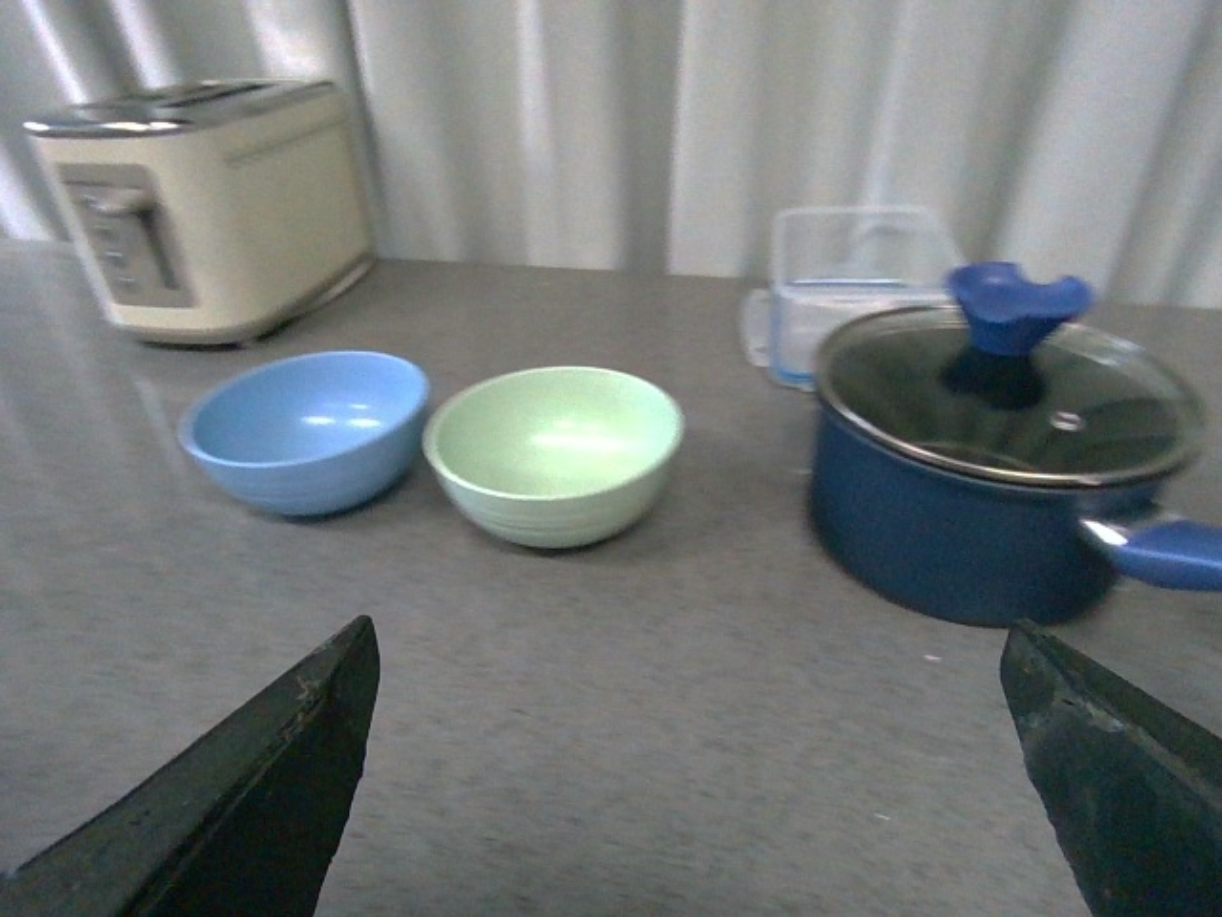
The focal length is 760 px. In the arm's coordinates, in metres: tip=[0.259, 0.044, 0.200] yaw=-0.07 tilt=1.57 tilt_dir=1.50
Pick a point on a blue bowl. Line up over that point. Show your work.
Blue bowl: pixel (308, 434)
Spot straight below the gripper: below the picture
Error right in the picture ≈ -0.213 m
Error up in the picture ≈ 0.351 m
Picture right, in the arm's axes = (cos(yaw), sin(yaw)) = (cos(-0.07), sin(-0.07)) = (0.998, -0.070)
Picture up, in the arm's axes = (-sin(yaw), cos(yaw)) = (0.070, 0.998)
Move = error right × picture right + error up × picture up = -0.213 × (0.998, -0.070) + 0.351 × (0.070, 0.998) = (-0.188, 0.365) m
Target = tip + move = (0.259, 0.044) + (-0.188, 0.365) = (0.071, 0.409) m
Length of the move = √((-0.188)² + 0.365²) = 0.411 m
Lined up already (within 0.02 m)? 0.411 ≥ 0.02, so no
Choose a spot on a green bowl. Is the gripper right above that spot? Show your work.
Green bowl: pixel (548, 457)
Spot straight below the gripper: below the picture
Error right in the picture ≈ -0.057 m
Error up in the picture ≈ 0.320 m
Picture right, in the arm's axes = (cos(yaw), sin(yaw)) = (cos(-0.07), sin(-0.07)) = (0.998, -0.070)
Picture up, in the arm's axes = (-sin(yaw), cos(yaw)) = (0.070, 0.998)
Move = error right × picture right + error up × picture up = -0.057 × (0.998, -0.070) + 0.320 × (0.070, 0.998) = (-0.034, 0.323) m
Target = tip + move = (0.259, 0.044) + (-0.034, 0.323) = (0.225, 0.367) m
Length of the move = √((-0.034)² + 0.323²) = 0.325 m
Lined up (within 0.02 m)? 0.325 ≥ 0.02, so no
